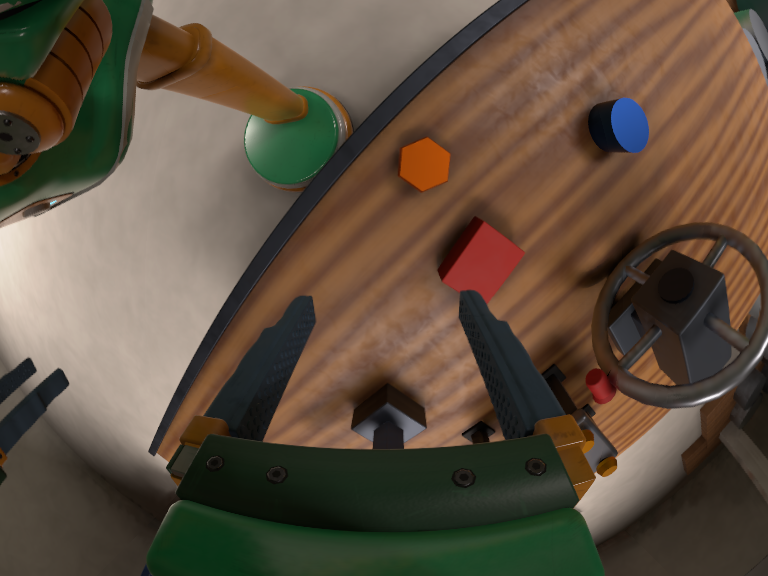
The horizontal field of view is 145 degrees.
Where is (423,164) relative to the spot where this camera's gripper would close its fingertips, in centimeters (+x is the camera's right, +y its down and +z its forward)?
(4.4, -15.2, 16.1)

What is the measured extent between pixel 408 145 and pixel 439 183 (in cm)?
5.7

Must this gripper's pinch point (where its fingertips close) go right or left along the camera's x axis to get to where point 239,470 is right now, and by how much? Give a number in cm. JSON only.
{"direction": "left", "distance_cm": 3.1}

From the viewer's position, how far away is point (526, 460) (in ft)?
0.17

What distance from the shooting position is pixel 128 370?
64.33 inches

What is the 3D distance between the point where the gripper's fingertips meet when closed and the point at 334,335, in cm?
29.8

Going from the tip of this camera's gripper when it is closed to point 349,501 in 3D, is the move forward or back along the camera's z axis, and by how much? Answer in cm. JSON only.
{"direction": "back", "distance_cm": 12.2}

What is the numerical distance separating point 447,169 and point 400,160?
0.06m

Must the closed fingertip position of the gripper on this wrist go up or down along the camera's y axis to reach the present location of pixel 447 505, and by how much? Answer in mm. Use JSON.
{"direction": "down", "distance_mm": 28}

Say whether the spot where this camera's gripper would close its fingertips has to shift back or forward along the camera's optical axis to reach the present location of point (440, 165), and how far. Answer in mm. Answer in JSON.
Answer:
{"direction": "forward", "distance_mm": 160}

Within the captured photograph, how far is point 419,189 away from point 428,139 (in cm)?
6.0

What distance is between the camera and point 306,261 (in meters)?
0.41

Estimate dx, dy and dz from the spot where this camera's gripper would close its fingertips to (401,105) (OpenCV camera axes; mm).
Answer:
(19, -226, 148)

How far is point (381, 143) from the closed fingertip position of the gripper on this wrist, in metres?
0.26

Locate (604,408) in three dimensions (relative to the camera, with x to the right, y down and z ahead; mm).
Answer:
(485, 265, 510)

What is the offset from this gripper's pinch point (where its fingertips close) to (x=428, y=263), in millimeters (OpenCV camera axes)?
(58, -43, 236)

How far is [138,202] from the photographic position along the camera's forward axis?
3.915ft

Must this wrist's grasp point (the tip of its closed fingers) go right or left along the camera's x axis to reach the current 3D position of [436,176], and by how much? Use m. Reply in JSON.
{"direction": "right", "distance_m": 0.060}

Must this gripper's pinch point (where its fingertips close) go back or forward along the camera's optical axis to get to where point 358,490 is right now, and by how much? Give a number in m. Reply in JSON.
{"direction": "back", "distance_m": 0.120}

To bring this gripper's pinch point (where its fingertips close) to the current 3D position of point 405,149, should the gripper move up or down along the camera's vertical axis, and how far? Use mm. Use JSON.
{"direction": "up", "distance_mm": 168}
